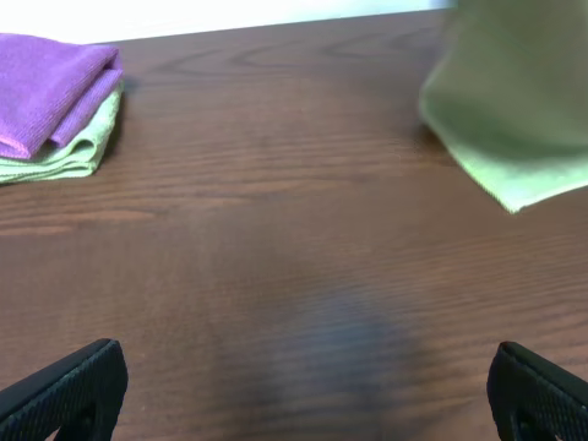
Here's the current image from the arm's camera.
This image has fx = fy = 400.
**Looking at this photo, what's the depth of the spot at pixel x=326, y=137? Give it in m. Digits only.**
0.375

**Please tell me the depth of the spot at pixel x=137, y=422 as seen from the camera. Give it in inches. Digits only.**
8.2

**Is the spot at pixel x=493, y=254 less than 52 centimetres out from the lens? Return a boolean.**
true

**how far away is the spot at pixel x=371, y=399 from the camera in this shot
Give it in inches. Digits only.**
8.4

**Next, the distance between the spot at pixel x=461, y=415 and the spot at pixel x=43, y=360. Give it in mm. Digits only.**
238

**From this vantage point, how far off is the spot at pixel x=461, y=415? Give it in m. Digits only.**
0.206

